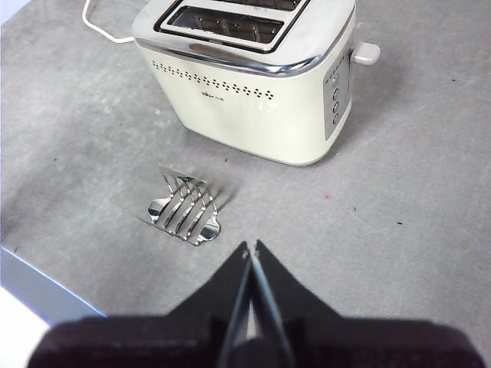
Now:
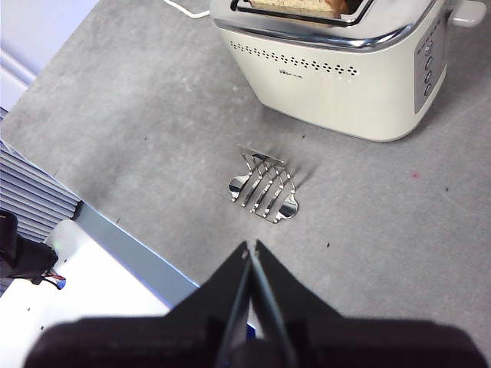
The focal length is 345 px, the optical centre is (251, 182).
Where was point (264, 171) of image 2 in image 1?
[186, 193]
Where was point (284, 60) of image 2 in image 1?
[206, 82]
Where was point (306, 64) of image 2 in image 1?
[227, 87]
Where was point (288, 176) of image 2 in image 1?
[211, 198]
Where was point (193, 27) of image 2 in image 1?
[115, 51]
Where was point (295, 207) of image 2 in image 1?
[217, 229]
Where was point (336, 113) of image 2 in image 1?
[256, 137]
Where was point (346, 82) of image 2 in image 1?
[264, 106]
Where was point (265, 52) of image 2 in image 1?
[187, 73]
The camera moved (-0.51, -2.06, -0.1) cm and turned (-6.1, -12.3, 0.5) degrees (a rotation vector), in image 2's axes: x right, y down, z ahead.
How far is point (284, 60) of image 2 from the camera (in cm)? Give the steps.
Same point in image 1: (206, 82)
Lens distortion: small
With the camera's turn undone = (206, 82) rotated by (6.1, 12.3, -0.5) degrees = (279, 41)
Disparity in y = 41 - 60 = -19 px
Pixels from centre = 41 - 182 = -141 px
Depth = (focal length × move down - pixels from centre × move ahead) / disparity = (345 × (-2.06) - (-141) × (-0.1)) / (-19) = (-710.7 - 14.1) / (-19) = -724.8 / (-19) = 38.1 cm
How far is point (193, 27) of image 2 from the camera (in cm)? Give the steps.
Same point in image 1: (115, 51)
Lens distortion: small
With the camera's turn undone = (115, 51) rotated by (6.1, 12.3, -0.5) degrees = (190, 17)
Disparity in y = 17 - 27 = -10 px
Pixels from centre = 17 - 182 = -165 px
Depth = (focal length × move down - pixels from centre × move ahead) / disparity = (345 × (-2.06) - (-165) × (-0.1)) / (-10) = (-710.7 - 16.5) / (-10) = -727.2 / (-10) = 72.7 cm
